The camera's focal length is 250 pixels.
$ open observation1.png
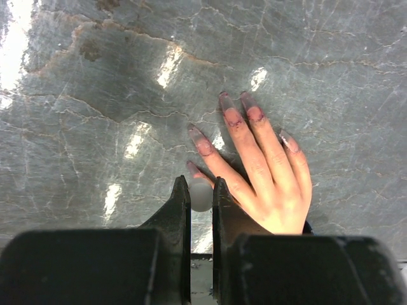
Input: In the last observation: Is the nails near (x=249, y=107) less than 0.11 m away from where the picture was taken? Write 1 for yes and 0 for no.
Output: 0
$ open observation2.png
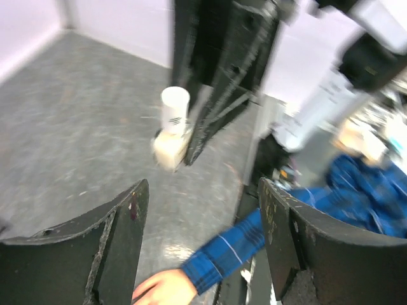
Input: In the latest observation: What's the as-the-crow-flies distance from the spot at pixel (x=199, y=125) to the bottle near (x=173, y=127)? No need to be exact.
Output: 0.03 m.
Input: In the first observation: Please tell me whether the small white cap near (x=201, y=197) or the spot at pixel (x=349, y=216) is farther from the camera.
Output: The spot at pixel (x=349, y=216).
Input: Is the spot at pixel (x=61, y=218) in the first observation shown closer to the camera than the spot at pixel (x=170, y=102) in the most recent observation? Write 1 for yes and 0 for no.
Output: 0
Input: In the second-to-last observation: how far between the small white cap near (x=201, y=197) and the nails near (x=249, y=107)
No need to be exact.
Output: 0.08 m.
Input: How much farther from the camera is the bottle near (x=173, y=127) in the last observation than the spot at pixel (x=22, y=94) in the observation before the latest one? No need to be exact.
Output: 0.04 m.
